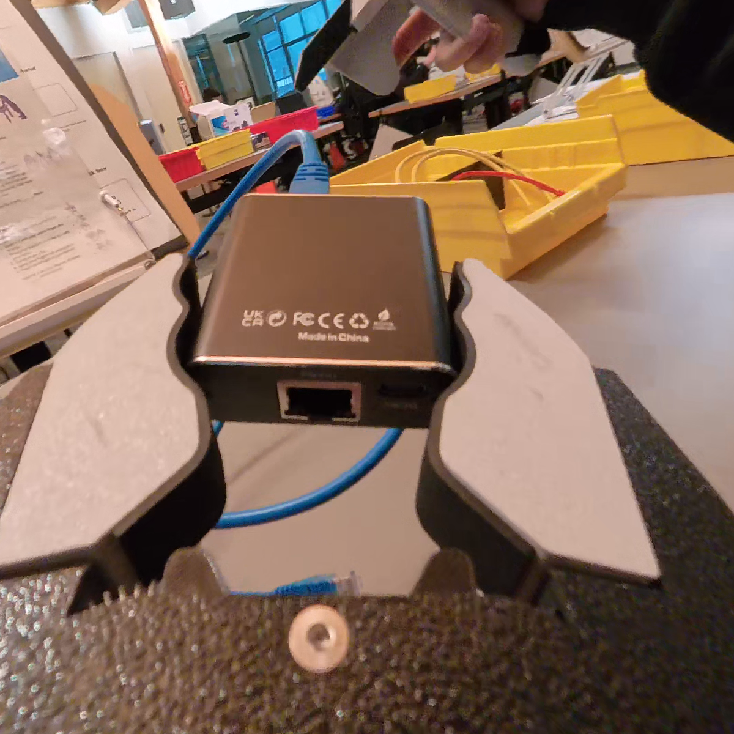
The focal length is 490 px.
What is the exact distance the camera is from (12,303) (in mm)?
389

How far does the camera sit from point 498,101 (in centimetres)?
386.5

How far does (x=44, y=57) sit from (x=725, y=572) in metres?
0.636

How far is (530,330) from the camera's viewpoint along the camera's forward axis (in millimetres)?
100

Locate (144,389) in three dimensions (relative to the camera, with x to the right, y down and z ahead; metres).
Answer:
(-0.038, 0.003, 0.081)

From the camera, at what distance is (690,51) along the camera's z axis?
10.45 inches

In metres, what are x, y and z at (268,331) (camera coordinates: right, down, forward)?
(-0.020, -0.008, 0.097)

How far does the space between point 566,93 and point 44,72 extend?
1.258 metres

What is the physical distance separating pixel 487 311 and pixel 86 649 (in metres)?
0.085

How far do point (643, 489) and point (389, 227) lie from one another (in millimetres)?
75

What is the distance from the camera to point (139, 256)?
453mm

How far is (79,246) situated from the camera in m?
0.428

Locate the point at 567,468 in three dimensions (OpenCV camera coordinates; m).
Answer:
(0.028, 0.013, 0.076)

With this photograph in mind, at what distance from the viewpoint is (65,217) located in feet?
1.405

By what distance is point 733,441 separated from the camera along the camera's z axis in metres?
0.266

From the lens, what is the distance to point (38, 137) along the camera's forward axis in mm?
427
